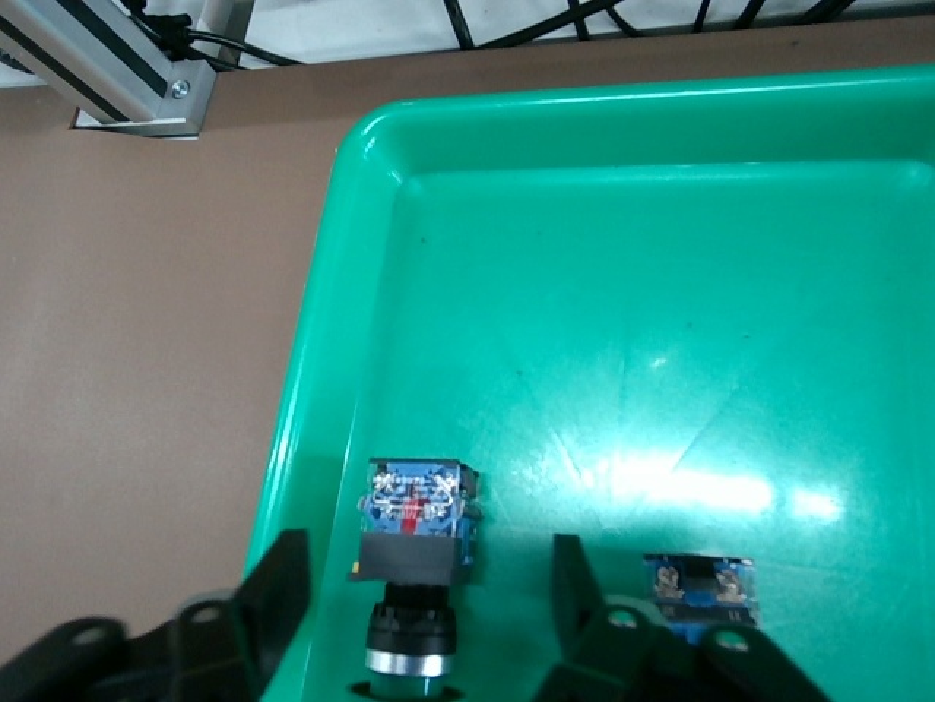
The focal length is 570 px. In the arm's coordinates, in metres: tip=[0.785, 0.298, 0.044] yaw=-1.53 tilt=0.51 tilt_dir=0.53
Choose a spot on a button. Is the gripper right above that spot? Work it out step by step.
Button: at (418, 519)
Where the gripper would land: (449, 558)
Offset right in the image ≈ -0.011 m
Offset up in the image ≈ 0.011 m
Image right, in the arm's axes = (cos(yaw), sin(yaw)) = (cos(-1.53), sin(-1.53)) = (0.041, -0.999)
Image up, in the arm's axes = (-sin(yaw), cos(yaw)) = (0.999, 0.041)
Move = offset right * image right + offset up * image up = -0.011 * (0.041, -0.999) + 0.011 * (0.999, 0.041) = (0.011, 0.011) m
Goal = tip + move = (0.785, 0.298) + (0.011, 0.011) = (0.796, 0.309) m
Length of the move = sqrt(0.011^2 + 0.011^2) = 0.016 m
Lined up (within 0.02 m)? 0.016 < 0.02, so yes
